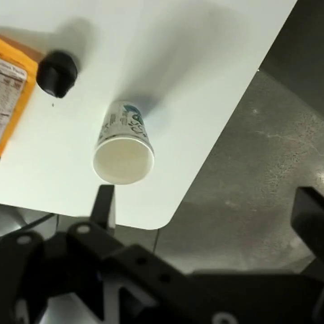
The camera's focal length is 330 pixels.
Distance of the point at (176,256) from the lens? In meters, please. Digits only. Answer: 2.056
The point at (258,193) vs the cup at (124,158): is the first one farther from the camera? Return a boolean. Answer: true
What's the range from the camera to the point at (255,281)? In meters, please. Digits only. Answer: 0.094
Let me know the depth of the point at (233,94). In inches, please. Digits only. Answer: 21.3
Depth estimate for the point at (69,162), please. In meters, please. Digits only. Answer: 0.597
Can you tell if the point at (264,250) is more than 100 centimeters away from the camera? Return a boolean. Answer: true
